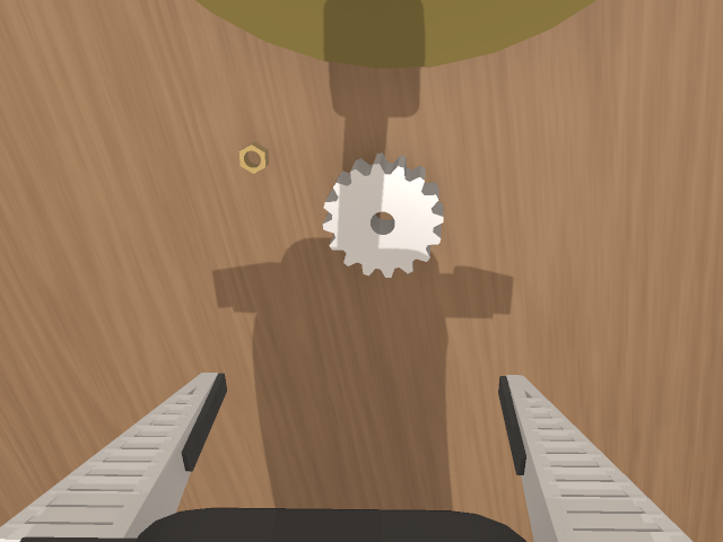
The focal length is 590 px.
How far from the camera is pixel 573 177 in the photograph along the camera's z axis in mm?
215

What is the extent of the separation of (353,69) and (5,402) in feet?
0.765

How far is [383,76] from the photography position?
0.208 meters

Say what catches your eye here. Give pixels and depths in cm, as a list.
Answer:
- nut (246, 162): 22.4 cm
- gear (375, 232): 21.8 cm

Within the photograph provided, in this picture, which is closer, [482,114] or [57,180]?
[482,114]

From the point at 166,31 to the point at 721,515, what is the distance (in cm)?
32.4

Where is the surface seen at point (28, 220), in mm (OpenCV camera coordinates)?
(-136, -21, 250)

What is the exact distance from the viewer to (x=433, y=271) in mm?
238

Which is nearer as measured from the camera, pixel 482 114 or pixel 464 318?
pixel 482 114

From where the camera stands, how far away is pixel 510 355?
0.251 metres

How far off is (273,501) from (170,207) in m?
0.161

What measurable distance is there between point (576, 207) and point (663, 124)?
41 millimetres

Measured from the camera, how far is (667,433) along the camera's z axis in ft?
0.850

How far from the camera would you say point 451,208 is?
22.6cm

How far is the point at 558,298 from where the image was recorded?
9.32 inches

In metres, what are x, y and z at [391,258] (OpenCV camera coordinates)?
(0.012, -0.005, 0.221)

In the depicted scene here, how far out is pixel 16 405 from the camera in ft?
0.968
